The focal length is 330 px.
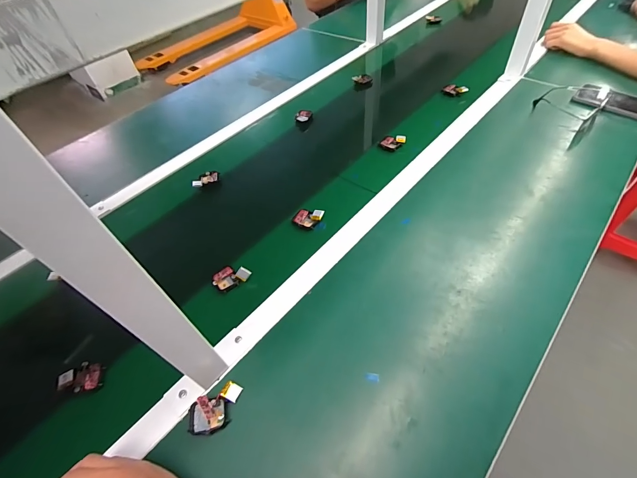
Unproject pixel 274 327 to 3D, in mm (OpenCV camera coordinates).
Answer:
(-63, 127, 473)

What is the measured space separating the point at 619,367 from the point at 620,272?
1.573 feet

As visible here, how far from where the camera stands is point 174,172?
72.3 centimetres

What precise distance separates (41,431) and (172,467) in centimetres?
19.5

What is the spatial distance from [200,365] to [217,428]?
0.276 ft

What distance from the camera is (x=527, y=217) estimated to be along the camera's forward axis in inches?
22.16

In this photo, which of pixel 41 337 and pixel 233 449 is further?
pixel 41 337

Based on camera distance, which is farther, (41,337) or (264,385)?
(41,337)

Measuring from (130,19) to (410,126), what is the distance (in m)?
0.648

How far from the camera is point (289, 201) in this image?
0.940 metres

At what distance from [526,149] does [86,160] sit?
1.009m

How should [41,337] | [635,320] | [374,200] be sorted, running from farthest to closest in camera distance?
[635,320] > [41,337] > [374,200]

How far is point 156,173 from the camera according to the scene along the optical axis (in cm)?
71.7

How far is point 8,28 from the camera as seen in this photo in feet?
0.571

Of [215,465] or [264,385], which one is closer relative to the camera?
[215,465]

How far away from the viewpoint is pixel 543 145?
2.313 feet

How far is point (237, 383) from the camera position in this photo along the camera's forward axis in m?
0.424

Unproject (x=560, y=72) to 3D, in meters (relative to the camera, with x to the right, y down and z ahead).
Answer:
(0.636, -0.439, 0.869)

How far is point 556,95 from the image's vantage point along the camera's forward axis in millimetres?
748

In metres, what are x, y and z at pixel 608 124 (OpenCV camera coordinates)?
(0.623, -0.246, 0.709)

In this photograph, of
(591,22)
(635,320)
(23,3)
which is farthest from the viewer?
(635,320)

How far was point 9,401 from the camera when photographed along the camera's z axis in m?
0.788

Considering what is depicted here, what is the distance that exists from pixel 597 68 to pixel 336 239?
0.850 metres
